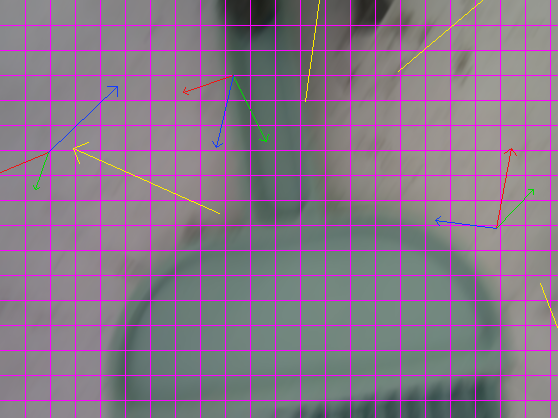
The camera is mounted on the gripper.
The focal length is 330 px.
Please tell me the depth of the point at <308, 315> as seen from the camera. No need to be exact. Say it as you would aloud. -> ten centimetres
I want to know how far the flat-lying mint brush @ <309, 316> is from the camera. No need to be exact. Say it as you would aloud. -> ten centimetres
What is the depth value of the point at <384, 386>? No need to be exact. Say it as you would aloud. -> nine centimetres
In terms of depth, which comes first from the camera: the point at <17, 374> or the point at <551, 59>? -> the point at <551, 59>
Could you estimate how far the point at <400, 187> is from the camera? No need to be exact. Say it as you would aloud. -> ten centimetres
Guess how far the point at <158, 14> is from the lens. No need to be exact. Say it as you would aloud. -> ten centimetres
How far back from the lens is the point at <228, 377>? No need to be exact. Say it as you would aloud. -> ten centimetres
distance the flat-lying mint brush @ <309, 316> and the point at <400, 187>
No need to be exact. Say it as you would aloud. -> five centimetres
